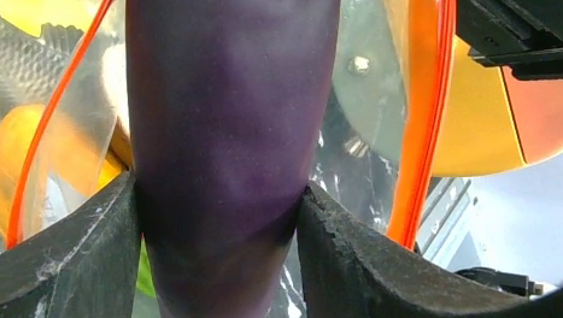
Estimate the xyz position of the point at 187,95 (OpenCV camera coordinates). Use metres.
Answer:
(-0.019, -0.013, 0.104)

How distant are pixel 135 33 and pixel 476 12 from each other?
0.108 meters

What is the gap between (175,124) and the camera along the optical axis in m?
0.108

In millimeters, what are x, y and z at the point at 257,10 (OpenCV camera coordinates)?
(-5, -28, 96)

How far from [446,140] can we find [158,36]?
0.393 m

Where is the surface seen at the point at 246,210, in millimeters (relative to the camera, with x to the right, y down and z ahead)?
(-8, 11, 119)

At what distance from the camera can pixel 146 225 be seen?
131 mm

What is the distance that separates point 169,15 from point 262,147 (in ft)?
0.111

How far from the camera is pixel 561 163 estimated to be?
68.1 centimetres

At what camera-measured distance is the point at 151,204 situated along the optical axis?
124mm

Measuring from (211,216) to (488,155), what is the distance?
0.372 m

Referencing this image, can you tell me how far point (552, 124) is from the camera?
1.365 feet

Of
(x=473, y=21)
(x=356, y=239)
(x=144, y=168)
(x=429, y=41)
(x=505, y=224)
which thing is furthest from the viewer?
(x=505, y=224)

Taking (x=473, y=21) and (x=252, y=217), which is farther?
(x=473, y=21)

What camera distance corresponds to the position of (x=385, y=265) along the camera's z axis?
8.8cm

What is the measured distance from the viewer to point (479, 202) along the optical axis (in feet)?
2.560

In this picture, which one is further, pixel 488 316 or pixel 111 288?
pixel 111 288

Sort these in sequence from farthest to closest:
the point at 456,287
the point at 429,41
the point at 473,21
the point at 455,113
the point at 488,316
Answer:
the point at 455,113
the point at 473,21
the point at 429,41
the point at 456,287
the point at 488,316

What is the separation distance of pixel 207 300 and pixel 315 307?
34mm

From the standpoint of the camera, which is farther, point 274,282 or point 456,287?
point 274,282

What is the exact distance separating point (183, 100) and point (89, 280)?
3.9 centimetres

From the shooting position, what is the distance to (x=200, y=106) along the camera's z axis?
0.105 metres

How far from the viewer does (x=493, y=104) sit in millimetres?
429
